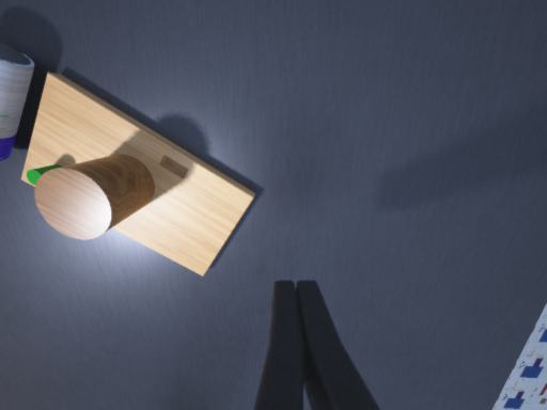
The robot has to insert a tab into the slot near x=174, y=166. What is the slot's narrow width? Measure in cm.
0.7 cm

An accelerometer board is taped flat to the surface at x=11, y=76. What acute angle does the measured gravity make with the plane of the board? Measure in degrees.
12°

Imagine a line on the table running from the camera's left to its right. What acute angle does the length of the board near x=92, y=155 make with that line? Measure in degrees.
32°

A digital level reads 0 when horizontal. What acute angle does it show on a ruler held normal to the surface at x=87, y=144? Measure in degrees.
90°

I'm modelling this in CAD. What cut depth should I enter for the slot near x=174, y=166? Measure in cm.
0.7 cm

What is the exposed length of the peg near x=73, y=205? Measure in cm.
4.2 cm

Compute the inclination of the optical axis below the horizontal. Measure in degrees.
69°

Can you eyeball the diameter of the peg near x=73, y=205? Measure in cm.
3.6 cm

